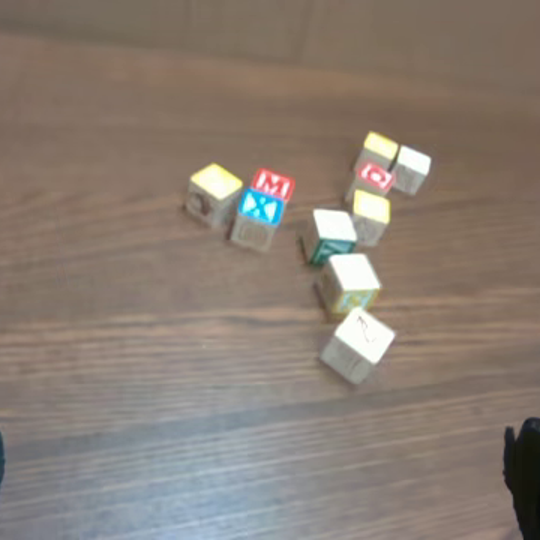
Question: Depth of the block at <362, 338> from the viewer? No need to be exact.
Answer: The image puts the block at <362, 338> at a depth of 30 cm.

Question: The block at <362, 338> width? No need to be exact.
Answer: Edge to edge, the block at <362, 338> spans 3 cm.

